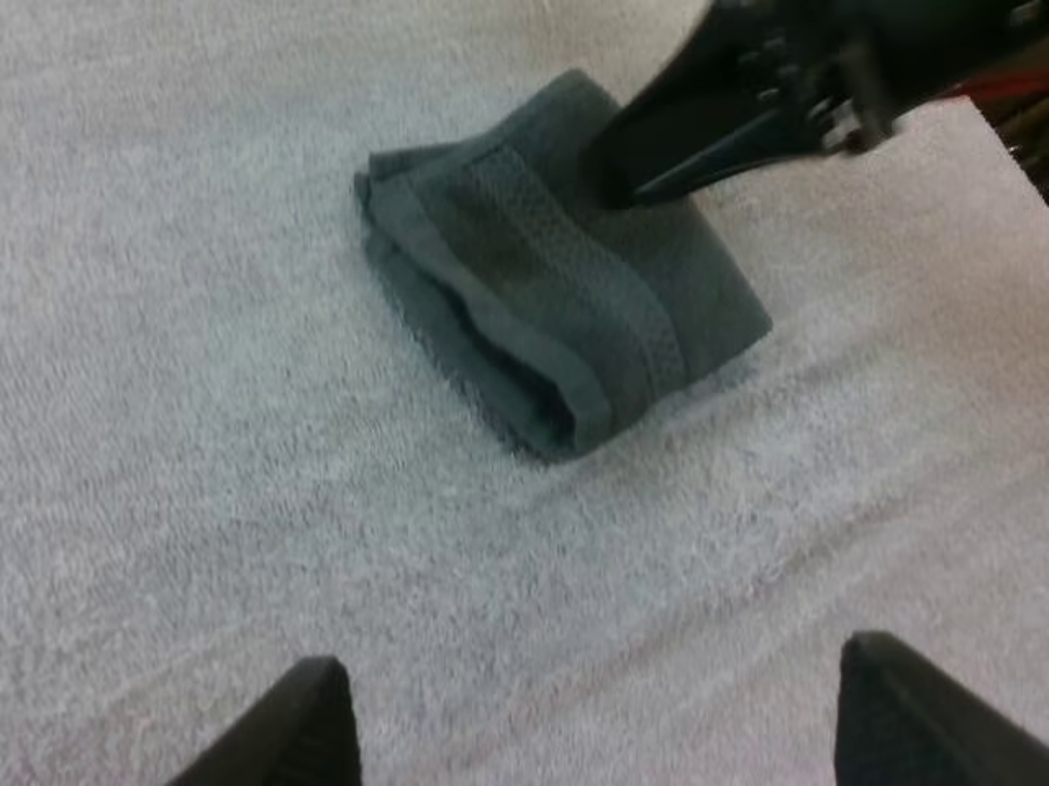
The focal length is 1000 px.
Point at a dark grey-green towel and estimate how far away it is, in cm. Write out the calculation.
Pixel: (577, 311)
Opposite edges: (470, 139), (648, 408)
Apparent span = sqrt((648 - 470)**2 + (408 - 139)**2) = 323 px
True span ~ 12.8 cm
Depth = focal length * true span / apparent span = 1000 * 12.8 / 323 = 39.6 cm
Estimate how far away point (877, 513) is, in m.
0.42
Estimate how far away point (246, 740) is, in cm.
8.5
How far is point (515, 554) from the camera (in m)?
0.35
